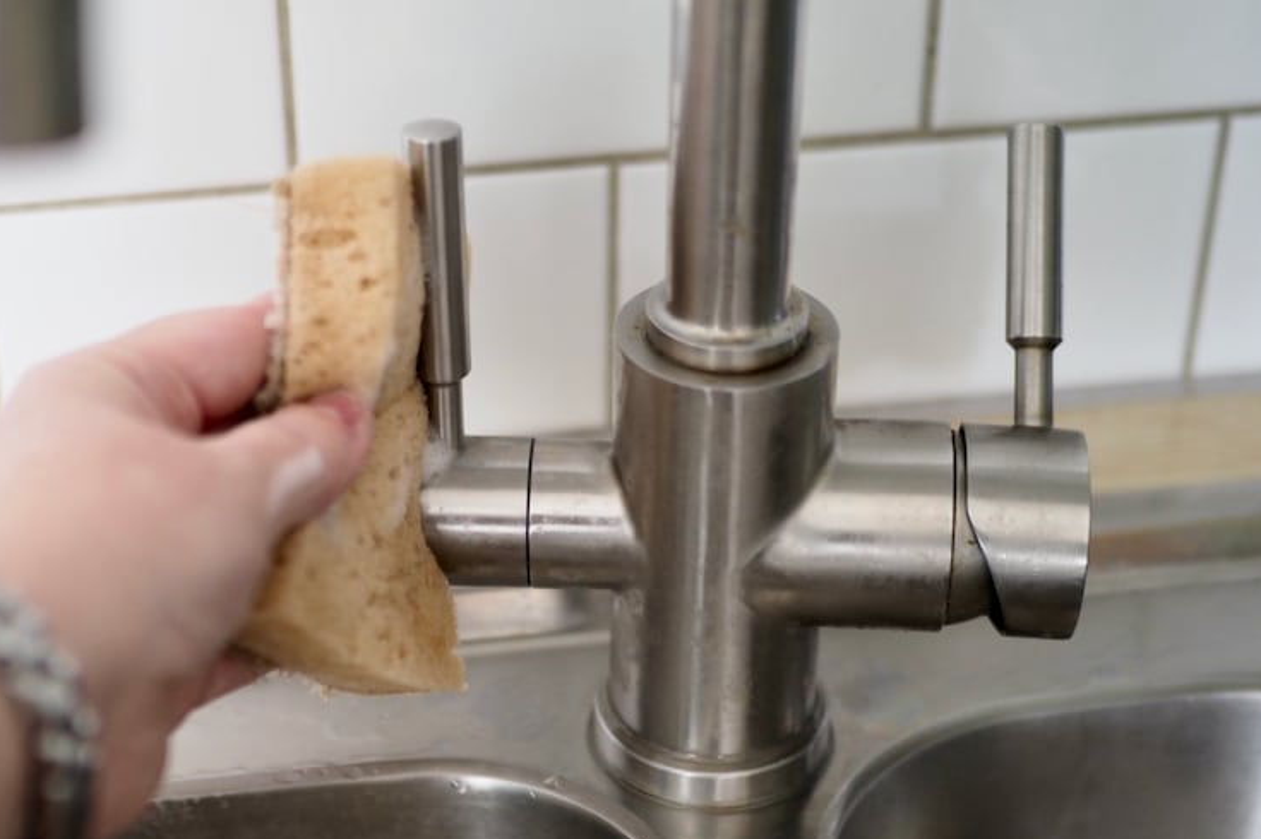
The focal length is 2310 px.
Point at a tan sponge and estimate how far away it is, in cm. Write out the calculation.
Pixel: (362, 348)
Opposite edges: (346, 163), (367, 692)
Size in the image = √((367 - 346)² + (692 - 163)²) = 529 px
Actual size ≈ 12.2 cm
Distance from the camera = focal length × actual size / size in the image = 2310 × 12.2 / 529 = 53.3 cm
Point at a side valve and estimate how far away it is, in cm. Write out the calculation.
Pixel: (1032, 452)
Opposite edges: (1016, 632), (1037, 124)
Size in the image = √((1037 - 1016)² + (632 - 124)²) = 508 px
Actual size ≈ 12.1 cm
Distance from the camera = focal length × actual size / size in the image = 2310 × 12.1 / 508 = 55.0 cm
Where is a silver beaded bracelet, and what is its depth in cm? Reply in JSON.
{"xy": [33, 694], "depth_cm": 43.7}
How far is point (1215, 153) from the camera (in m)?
0.700
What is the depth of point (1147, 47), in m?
0.681
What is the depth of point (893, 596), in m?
0.556
